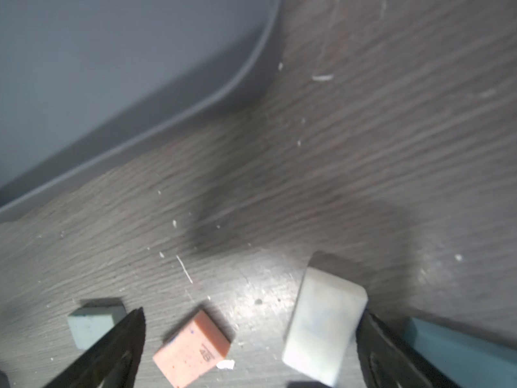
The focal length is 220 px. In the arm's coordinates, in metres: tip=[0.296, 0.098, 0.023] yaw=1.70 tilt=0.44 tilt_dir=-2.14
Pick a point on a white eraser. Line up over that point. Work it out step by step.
White eraser: pixel (331, 303)
Spot straight below the gripper: (267, 298)
Gap right in the image ≈ 0.030 m
Gap up in the image ≈ 0.008 m (as if seen from straight overhead; perspective puts the point's pixel below the landing spot)
Image right, in the arm's axes = (cos(yaw), sin(yaw)) = (cos(1.70), sin(1.70)) = (-0.129, 0.992)
Image up, in the arm's axes = (-sin(yaw), cos(yaw)) = (-0.992, -0.129)
Move = gap right × image right + gap up × image up = 0.030 × (-0.129, 0.992) + 0.008 × (-0.992, -0.129) = (-0.012, 0.029) m
Target = tip + move = (0.296, 0.098) + (-0.012, 0.029) = (0.284, 0.127) m
Distance to move = √((-0.012)² + 0.029²) = 0.031 m
Lined up to begin with (within 0.02 m)? 0.031 ≥ 0.02, so no
